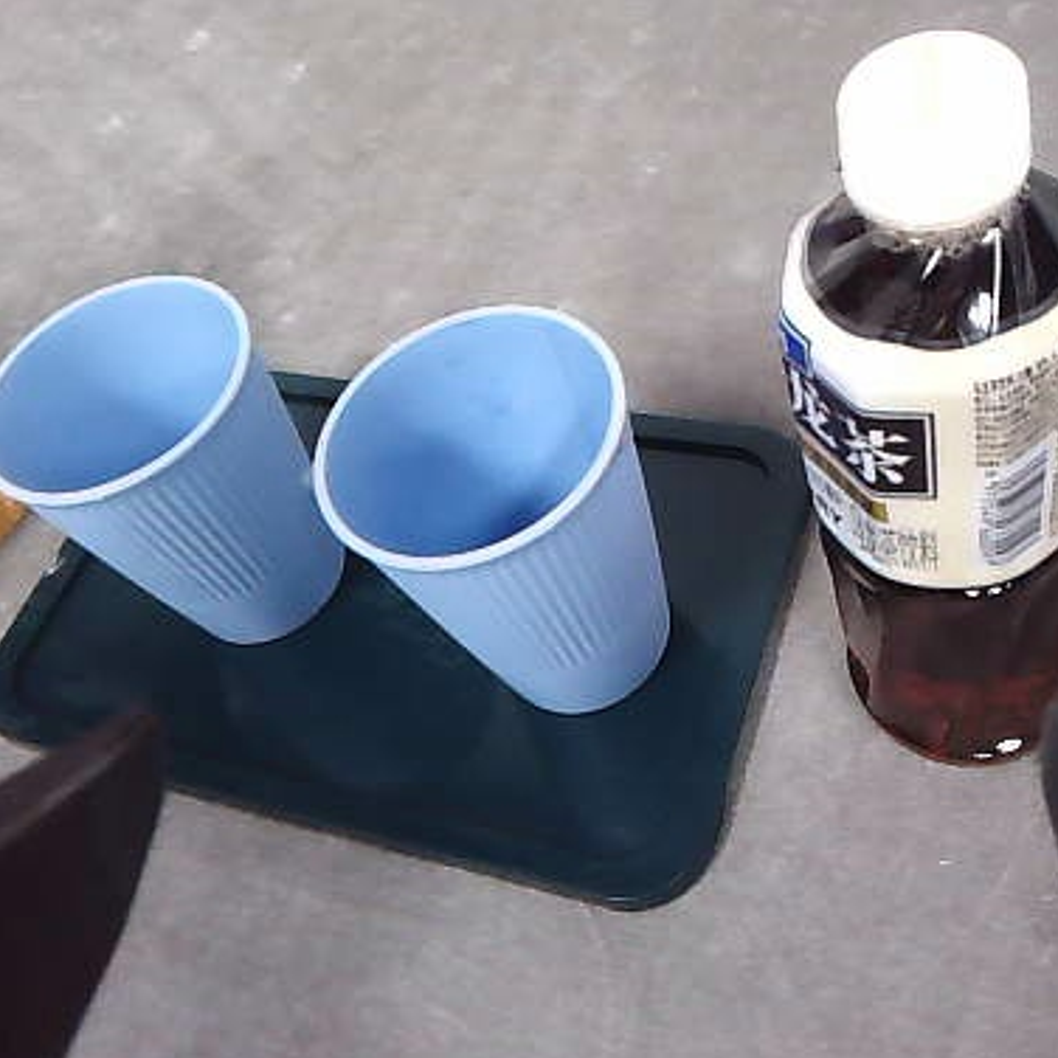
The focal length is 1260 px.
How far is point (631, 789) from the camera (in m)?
0.36
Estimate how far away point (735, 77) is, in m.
0.55
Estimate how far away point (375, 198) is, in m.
0.56
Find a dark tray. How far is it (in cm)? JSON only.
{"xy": [364, 727], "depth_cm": 39.9}
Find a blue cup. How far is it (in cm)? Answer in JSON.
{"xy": [133, 417], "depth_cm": 40.9}
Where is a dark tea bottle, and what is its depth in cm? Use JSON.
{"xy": [946, 291], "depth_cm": 21.9}
